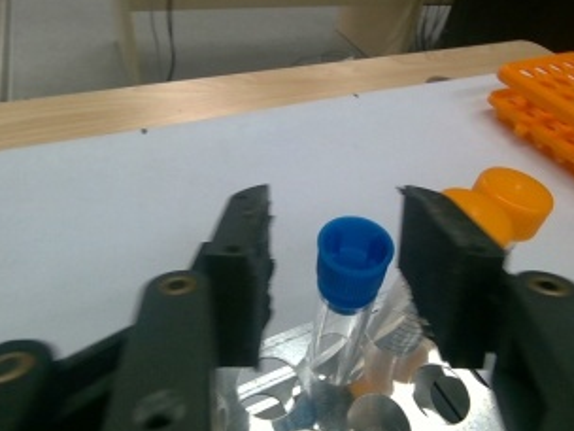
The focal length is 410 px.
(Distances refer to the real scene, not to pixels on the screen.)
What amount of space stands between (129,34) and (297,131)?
1.33 metres

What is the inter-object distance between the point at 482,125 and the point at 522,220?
0.31 metres

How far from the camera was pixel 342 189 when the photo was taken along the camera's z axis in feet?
0.98

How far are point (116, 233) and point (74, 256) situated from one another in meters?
0.03

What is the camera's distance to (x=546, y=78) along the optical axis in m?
0.36

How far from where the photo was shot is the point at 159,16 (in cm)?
139.3

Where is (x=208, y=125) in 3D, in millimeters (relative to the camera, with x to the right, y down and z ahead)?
(-64, -73, 336)

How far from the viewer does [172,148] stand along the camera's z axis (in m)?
0.31

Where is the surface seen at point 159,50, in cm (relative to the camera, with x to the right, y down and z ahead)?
(-47.0, -61.1, 151.6)

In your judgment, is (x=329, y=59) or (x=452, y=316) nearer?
(x=452, y=316)

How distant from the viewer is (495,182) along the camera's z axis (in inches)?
4.52

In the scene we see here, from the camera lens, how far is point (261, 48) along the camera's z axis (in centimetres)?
196.2

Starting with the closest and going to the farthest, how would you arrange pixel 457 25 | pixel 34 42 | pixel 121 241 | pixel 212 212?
pixel 121 241 < pixel 212 212 < pixel 457 25 < pixel 34 42

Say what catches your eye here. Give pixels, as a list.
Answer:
- blue-capped tube (350, 278)
- metal rack (348, 407)

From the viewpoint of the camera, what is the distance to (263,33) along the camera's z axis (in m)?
2.10

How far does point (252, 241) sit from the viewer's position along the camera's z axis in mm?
84

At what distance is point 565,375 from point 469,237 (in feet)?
0.10

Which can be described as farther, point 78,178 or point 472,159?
point 472,159
